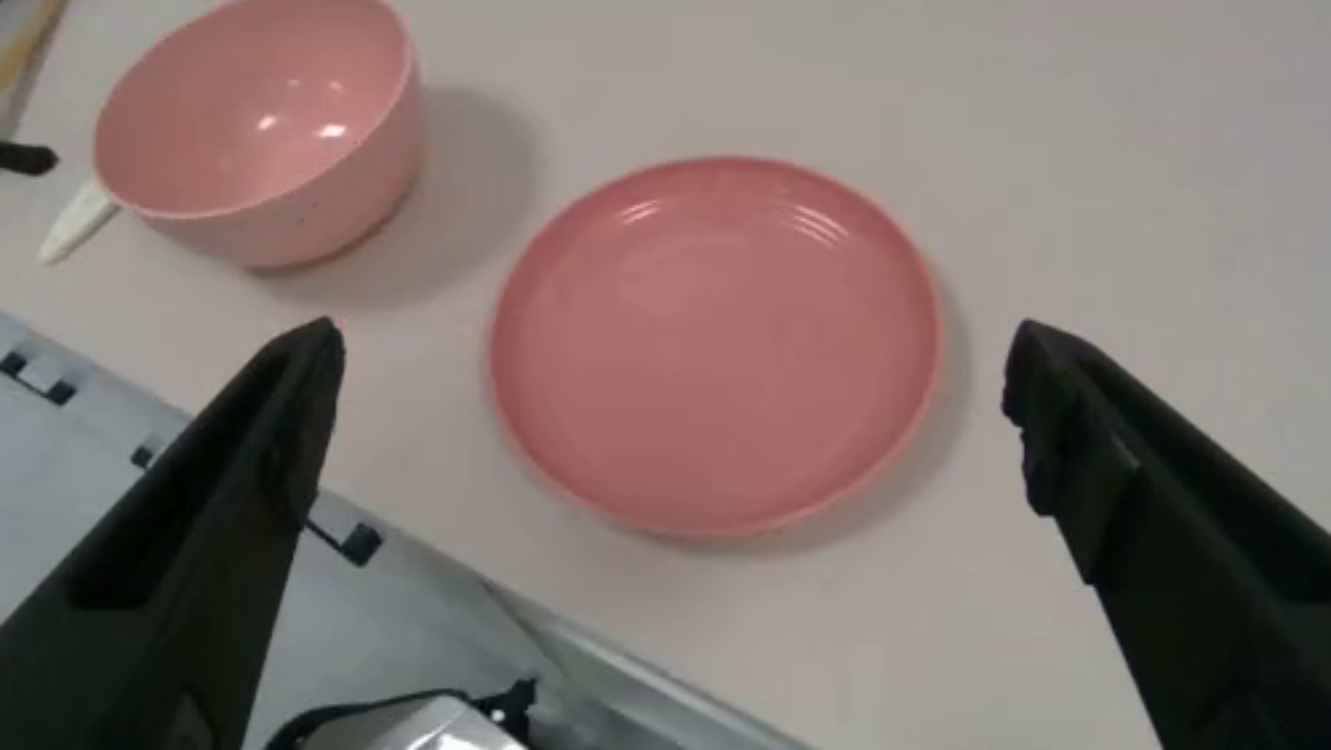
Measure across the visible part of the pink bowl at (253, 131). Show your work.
Real size ≈ 14.6 cm
Edges: (90, 152), (421, 111)
Size in pixels = sqrt((421 - 90)^2 + (152 - 111)^2) = 334 px
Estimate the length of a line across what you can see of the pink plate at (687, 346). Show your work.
Real size ≈ 16.6 cm
Edges: (489, 346), (940, 346)
Size in pixels = 940 - 489 = 451 px
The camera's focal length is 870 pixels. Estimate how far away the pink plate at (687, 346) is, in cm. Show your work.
Distance = focal length * real size / size in pixels = 870 * 16.6 / 451 = 32.0 cm
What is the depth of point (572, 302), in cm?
35.8
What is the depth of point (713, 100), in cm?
40.7
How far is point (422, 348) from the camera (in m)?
0.365
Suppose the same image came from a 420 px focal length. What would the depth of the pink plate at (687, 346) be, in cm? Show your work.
Distance = focal length * real size / size in pixels = 420 * 16.6 / 451 = 15.5 cm
